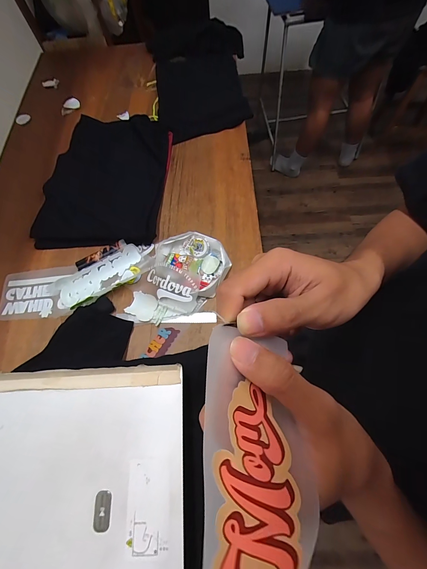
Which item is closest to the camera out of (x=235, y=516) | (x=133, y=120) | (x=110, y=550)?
(x=235, y=516)

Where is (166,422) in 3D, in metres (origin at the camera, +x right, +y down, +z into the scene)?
(-0.079, 0.232, 0.446)

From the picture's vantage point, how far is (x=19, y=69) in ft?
3.935

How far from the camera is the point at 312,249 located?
164.1 cm

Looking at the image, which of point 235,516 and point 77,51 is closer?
point 235,516

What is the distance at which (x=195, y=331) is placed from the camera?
669mm

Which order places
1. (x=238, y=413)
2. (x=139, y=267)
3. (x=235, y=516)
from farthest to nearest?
(x=139, y=267)
(x=238, y=413)
(x=235, y=516)

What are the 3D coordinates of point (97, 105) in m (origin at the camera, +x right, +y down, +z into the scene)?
(-0.442, -0.683, 1.015)

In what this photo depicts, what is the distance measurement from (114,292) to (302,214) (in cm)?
141.3

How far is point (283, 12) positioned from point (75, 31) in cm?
95.2

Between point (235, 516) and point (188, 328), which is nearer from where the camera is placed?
point (235, 516)

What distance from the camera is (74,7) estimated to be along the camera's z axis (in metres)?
1.083

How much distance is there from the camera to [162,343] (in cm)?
65.8

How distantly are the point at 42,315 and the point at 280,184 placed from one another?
1627mm

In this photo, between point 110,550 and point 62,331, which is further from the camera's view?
point 62,331

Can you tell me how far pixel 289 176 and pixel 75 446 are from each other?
188.9cm

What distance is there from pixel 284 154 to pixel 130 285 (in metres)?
1.626

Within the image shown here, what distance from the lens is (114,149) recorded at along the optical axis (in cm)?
86.2

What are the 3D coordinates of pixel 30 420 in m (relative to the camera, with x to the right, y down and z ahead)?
(-0.310, 0.231, 0.450)

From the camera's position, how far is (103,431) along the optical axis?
1.440ft

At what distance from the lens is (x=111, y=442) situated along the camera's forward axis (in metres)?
0.433

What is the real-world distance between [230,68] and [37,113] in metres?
0.795

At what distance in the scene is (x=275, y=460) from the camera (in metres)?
0.127
